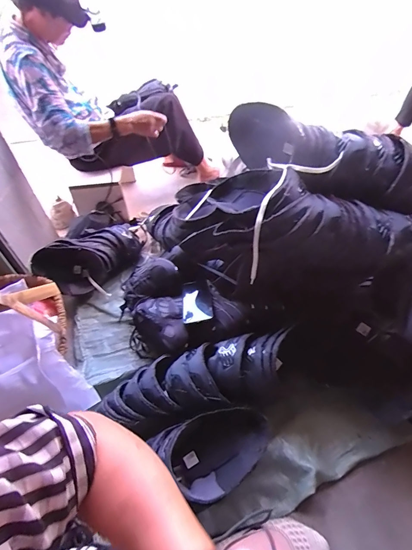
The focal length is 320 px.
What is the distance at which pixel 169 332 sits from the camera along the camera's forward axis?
33.00 inches

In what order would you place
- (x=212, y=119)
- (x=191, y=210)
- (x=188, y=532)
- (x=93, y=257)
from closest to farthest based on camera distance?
(x=188, y=532) < (x=93, y=257) < (x=191, y=210) < (x=212, y=119)

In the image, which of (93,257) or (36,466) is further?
(93,257)

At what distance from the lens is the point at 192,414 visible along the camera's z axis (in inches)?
27.30

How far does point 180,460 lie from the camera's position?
70.0 centimetres

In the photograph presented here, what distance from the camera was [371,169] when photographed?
674 mm

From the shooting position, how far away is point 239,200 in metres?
0.803

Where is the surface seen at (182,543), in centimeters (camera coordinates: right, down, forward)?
(-1.8, 20.4, 24.5)

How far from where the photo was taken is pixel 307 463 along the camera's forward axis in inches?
28.09

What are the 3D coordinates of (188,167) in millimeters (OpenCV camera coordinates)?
(-91, -572, 1715)

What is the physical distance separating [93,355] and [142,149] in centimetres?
89.3

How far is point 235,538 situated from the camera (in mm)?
637

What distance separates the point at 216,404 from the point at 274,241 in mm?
374

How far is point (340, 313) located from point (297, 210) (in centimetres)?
31.4

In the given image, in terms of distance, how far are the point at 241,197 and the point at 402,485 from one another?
2.462 ft

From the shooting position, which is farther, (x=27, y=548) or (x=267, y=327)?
(x=267, y=327)

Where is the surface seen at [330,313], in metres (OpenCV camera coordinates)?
(0.314, 0.098, 0.812)

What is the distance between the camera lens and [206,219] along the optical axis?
1.064m

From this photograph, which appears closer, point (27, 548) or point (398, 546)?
point (27, 548)

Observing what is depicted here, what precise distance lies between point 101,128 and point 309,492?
3.933 ft

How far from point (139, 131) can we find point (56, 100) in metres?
0.274

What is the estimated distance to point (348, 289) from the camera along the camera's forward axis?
76.9 centimetres

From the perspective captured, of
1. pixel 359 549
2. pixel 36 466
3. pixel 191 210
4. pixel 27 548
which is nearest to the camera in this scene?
pixel 27 548
